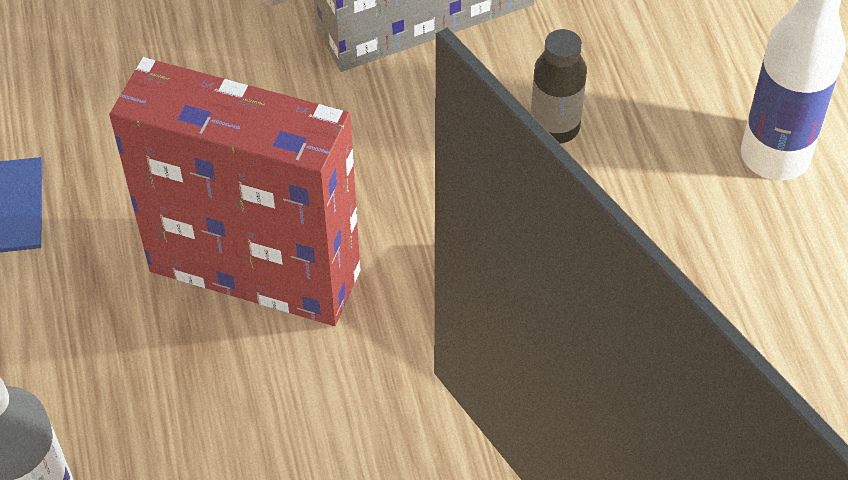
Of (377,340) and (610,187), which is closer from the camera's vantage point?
(377,340)

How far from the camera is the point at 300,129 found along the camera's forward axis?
3.713 feet

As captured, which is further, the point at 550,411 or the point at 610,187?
the point at 610,187

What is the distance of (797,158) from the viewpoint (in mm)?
1337

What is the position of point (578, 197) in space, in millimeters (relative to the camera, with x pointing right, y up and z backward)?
(79, 22, -818)

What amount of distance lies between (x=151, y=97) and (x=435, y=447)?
1.103 ft

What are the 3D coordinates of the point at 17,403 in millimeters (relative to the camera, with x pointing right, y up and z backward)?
(-273, -110, -1080)

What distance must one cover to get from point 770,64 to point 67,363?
60.1cm

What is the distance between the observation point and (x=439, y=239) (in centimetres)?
102.1

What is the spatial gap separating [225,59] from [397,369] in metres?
0.357

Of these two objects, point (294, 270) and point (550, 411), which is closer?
point (550, 411)

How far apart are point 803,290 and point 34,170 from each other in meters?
0.647

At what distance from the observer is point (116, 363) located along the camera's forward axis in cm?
125.9

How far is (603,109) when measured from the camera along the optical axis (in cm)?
140.4

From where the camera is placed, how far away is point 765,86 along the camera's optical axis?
50.67 inches

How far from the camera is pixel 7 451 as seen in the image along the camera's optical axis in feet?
3.526

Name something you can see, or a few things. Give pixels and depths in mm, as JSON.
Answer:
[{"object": "bottle", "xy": [560, 85], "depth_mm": 1321}]

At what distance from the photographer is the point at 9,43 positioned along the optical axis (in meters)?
1.450
